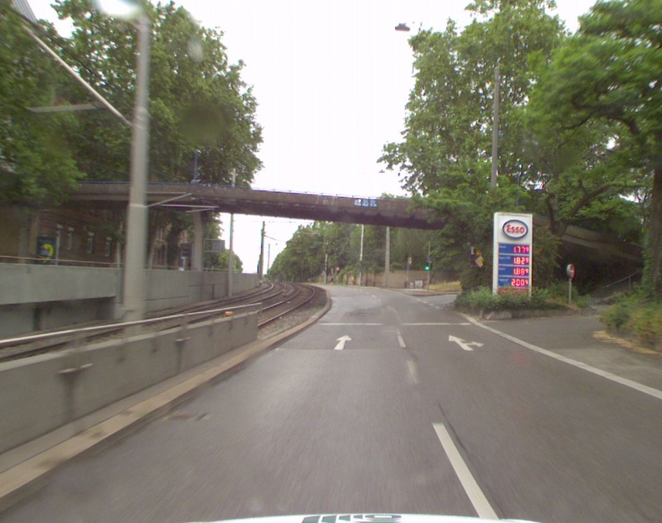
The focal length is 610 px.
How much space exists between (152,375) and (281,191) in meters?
30.0

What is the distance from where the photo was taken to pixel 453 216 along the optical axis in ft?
102

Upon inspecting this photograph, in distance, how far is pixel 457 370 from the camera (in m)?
11.0

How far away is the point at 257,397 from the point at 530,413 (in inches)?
141

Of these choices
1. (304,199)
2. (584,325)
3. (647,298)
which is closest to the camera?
(647,298)

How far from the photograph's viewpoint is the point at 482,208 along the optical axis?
30.0 metres

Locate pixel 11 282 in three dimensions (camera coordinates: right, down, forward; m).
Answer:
(-9.99, 0.67, 19.43)

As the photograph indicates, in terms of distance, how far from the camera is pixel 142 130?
9.05m

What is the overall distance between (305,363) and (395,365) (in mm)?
1806

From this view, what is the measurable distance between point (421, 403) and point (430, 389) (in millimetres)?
1035

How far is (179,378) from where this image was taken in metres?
9.21

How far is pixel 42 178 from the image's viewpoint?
113 feet

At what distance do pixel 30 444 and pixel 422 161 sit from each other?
3496 cm

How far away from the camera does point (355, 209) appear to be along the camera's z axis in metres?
37.1

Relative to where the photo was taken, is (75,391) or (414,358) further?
(414,358)

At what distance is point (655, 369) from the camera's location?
1089 cm

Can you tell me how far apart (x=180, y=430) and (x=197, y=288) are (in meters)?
33.1

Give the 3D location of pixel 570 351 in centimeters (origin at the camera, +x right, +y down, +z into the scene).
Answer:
(557, 207, 1409)

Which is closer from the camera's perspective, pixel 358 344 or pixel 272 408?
pixel 272 408

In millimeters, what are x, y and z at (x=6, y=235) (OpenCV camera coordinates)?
(-26563, -2023, 50886)

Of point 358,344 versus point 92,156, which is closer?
point 358,344

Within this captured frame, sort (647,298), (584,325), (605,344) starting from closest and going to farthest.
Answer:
(605,344)
(647,298)
(584,325)

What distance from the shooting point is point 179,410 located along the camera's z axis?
7.53 meters
